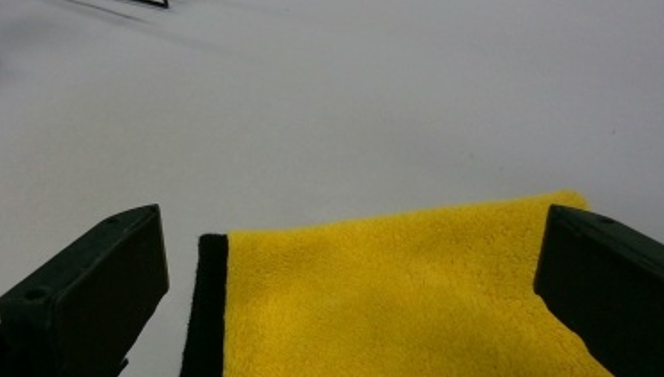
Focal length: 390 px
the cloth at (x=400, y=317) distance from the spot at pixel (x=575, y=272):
7 cm
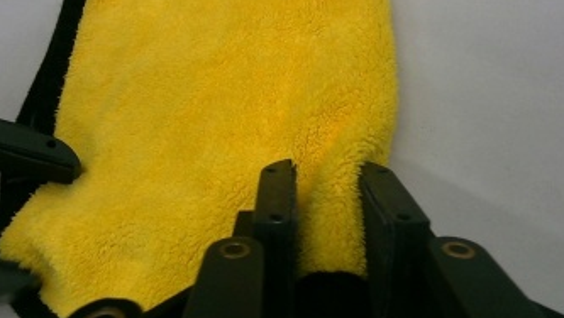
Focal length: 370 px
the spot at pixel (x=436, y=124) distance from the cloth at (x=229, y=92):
7 cm
